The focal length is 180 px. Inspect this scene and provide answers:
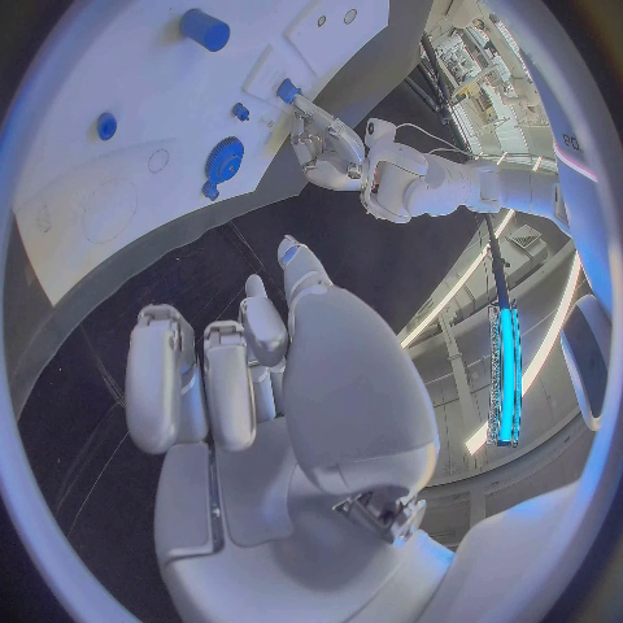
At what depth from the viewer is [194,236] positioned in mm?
289

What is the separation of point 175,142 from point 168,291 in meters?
0.68

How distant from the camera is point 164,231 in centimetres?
20.3

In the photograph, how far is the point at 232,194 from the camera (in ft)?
0.99

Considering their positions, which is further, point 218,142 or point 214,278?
point 214,278

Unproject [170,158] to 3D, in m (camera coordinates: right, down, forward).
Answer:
(-0.142, -0.128, 0.125)

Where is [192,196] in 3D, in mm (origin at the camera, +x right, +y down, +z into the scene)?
(-163, -132, 202)

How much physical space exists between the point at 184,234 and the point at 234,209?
140 millimetres

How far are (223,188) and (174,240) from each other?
112mm

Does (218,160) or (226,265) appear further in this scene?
(226,265)

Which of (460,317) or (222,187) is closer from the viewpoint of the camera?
(222,187)

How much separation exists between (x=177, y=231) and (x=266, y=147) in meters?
0.20

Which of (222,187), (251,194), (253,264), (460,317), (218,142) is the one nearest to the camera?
(218,142)

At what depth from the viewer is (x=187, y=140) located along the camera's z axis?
127 mm

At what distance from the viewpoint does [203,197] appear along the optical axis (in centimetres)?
22.6

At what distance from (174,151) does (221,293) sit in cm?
71.6

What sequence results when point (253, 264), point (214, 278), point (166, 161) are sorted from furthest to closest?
1. point (253, 264)
2. point (214, 278)
3. point (166, 161)

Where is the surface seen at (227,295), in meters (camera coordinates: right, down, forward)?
(-0.379, -0.060, 0.802)

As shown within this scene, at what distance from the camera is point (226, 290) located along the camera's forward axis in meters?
0.81

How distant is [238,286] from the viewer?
2.809ft

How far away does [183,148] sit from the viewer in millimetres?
130

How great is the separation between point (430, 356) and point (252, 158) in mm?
3284

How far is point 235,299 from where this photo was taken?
2.710ft
